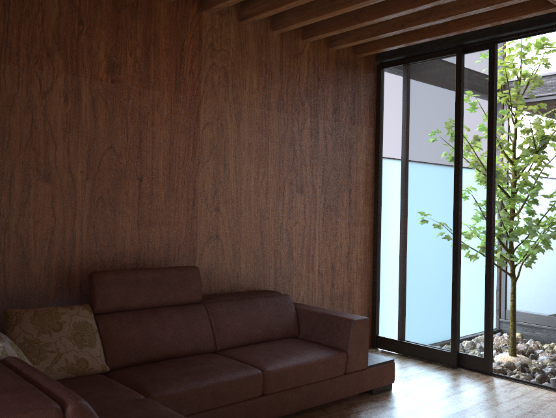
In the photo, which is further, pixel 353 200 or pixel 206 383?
pixel 353 200

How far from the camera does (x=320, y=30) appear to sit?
12.9 feet

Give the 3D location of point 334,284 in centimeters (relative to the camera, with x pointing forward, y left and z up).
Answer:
(433, -43, -56)

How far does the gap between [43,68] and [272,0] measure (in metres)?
1.39

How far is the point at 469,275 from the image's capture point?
4.05m

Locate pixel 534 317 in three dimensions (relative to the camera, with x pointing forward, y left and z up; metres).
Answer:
(5.72, -2.56, -1.08)

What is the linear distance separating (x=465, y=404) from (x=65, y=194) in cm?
249

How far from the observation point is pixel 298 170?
407 cm

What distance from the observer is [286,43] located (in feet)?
13.0

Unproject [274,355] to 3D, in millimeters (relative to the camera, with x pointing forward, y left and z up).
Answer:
(3068, 20, -775)

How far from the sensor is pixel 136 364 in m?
2.85

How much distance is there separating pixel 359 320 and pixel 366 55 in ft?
7.03

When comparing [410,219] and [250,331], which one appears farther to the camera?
[410,219]

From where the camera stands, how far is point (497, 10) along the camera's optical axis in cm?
355

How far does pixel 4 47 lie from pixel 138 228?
1.14 meters

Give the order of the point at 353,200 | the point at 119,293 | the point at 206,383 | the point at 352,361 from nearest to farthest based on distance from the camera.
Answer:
the point at 206,383 → the point at 119,293 → the point at 352,361 → the point at 353,200

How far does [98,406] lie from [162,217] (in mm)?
1285

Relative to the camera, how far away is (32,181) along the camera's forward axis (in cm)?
288

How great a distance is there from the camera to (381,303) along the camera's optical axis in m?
4.57

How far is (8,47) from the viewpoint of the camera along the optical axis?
2.79 metres

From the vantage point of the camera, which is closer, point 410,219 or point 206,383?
point 206,383

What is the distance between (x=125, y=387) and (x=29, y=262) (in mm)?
841

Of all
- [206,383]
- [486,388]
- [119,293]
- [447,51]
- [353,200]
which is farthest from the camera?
[353,200]
